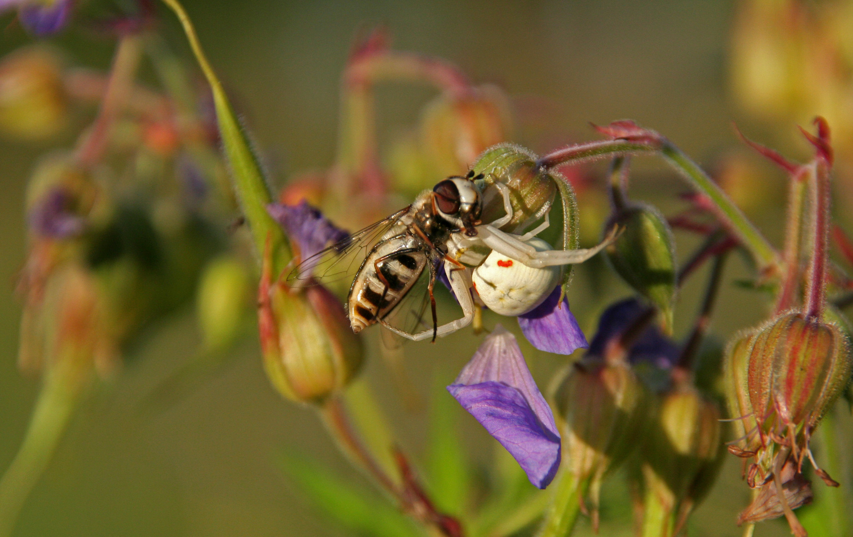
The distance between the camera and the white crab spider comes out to eight centimetres.
